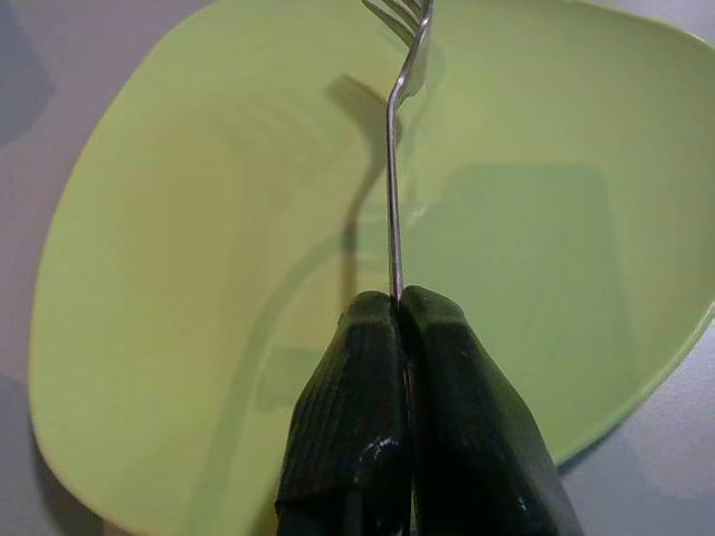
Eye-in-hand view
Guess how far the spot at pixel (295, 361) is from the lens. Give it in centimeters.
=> I'd say 13.2 centimeters.
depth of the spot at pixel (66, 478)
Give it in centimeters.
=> The depth is 11.1 centimeters.
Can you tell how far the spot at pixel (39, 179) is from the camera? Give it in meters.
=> About 0.193 meters.
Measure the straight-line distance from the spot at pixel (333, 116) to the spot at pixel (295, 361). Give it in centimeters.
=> My estimate is 9.8 centimeters.
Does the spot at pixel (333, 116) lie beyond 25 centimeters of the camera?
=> nope
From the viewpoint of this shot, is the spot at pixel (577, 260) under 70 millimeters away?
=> nope
